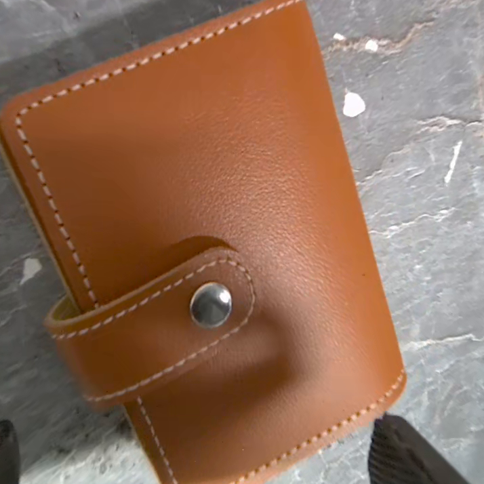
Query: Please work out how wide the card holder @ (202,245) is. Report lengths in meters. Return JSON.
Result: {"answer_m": 0.079}
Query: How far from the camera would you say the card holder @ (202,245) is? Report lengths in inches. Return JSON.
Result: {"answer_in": 4.1}
